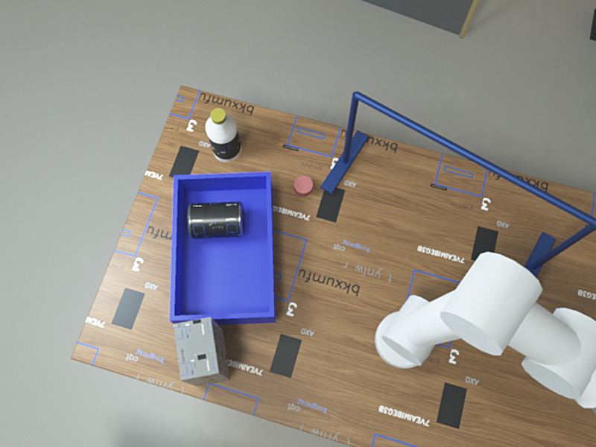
The distance from the camera to the cylinder near (303,186) comes out to 1.29 meters.
Going straight from the box near (201,352) to the can near (216,220) covers 0.29 meters.
In terms of distance to the camera, between the box near (201,352) and the bottle near (223,135) the larger belongs to the bottle.
